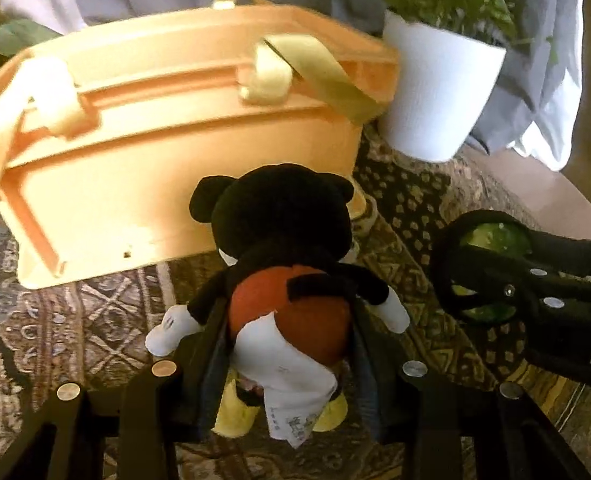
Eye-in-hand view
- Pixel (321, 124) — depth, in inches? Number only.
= 7.8
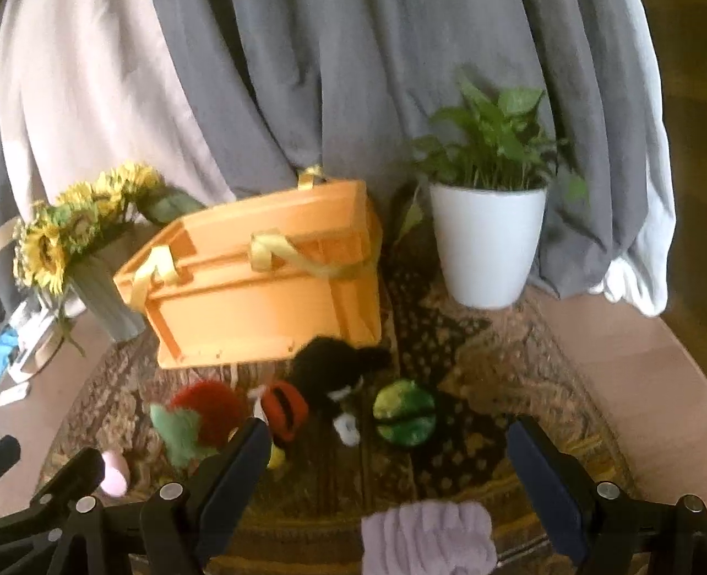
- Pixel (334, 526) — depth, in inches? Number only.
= 8.2
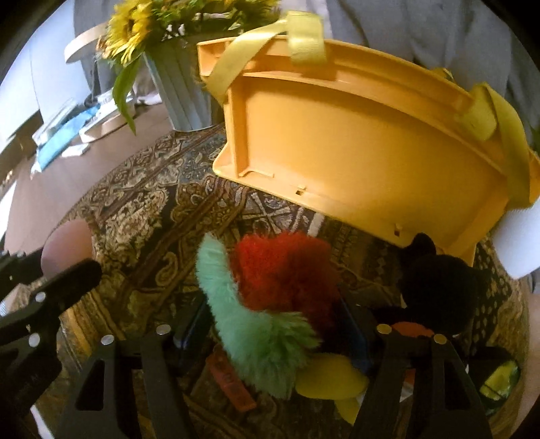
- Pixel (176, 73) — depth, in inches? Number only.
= 8.0
